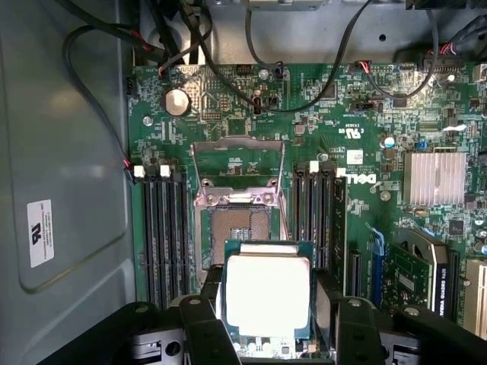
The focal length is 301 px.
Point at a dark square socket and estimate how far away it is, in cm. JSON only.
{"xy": [237, 226], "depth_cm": 24.8}
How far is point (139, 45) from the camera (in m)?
0.196
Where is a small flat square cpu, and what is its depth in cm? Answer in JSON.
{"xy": [268, 292], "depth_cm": 13.5}
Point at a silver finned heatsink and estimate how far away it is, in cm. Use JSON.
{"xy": [433, 178], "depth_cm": 23.3}
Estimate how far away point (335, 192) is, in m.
0.238
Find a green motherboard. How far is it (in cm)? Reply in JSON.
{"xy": [365, 129], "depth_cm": 24.3}
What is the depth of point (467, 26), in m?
0.222
